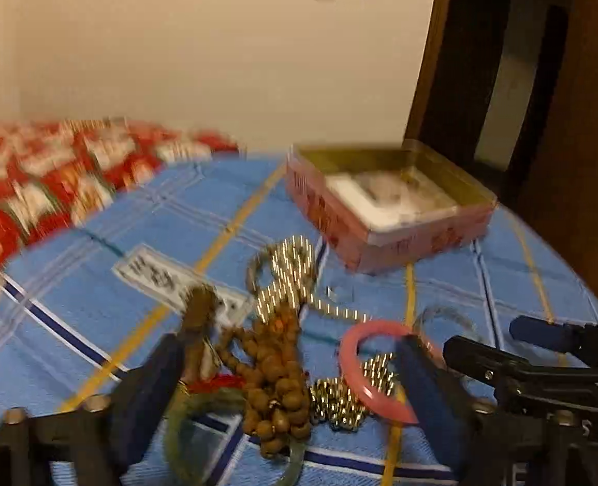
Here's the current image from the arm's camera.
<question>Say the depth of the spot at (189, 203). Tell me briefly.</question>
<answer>That's 11.1 in.</answer>
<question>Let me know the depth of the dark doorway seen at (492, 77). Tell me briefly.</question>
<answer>Looks like 89.0 in.</answer>
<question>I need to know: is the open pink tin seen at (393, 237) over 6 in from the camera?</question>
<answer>Yes.</answer>
